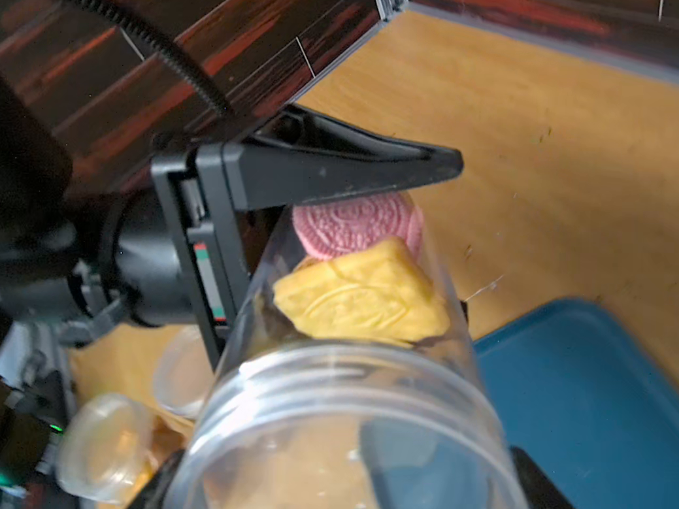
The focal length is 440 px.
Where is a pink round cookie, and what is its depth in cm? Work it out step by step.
Location: (340, 228)
Endpoints: (294, 228), (423, 224)
Size in the image = sqrt((423 - 294)**2 + (228 - 224)**2) = 129 px
Physical size ~ 4.0 cm
Depth = focal length * physical size / size in the image = 440 * 4.0 / 129 = 13.6 cm
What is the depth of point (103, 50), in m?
0.617
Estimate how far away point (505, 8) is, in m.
0.616
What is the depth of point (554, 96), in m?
0.510
